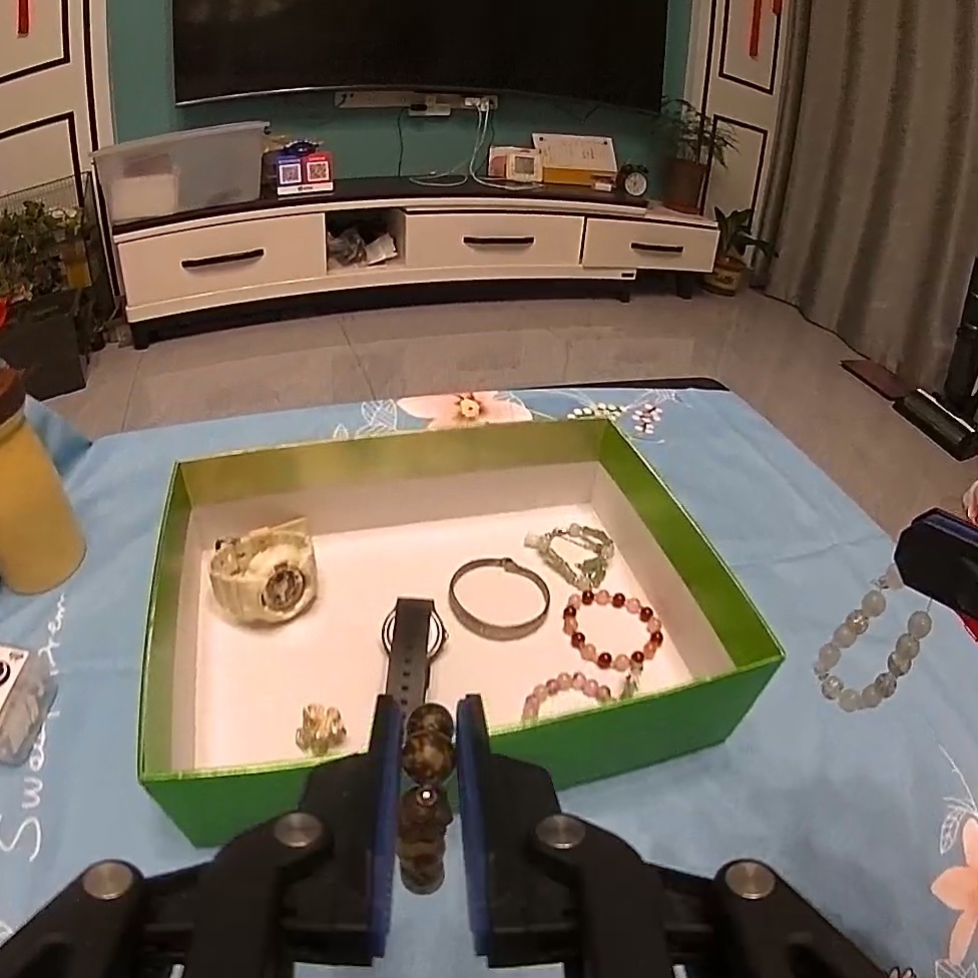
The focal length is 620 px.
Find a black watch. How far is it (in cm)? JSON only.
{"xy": [413, 637], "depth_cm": 30.3}
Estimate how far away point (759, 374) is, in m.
1.68
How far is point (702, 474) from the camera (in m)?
0.47
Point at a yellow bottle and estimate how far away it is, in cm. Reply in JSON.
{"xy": [15, 502], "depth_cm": 31.7}
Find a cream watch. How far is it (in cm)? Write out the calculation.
Location: (266, 572)
Edge pixels: (210, 591), (316, 566)
Size in pixels = sqrt((316 - 210)**2 + (591 - 566)**2) = 109 px
Actual size ~ 6.1 cm
Depth = focal length * actual size / size in pixels = 620 * 6.1 / 109 = 34.7 cm
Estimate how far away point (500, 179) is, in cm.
177.4
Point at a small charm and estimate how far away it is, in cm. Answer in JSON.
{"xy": [323, 727], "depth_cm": 28.1}
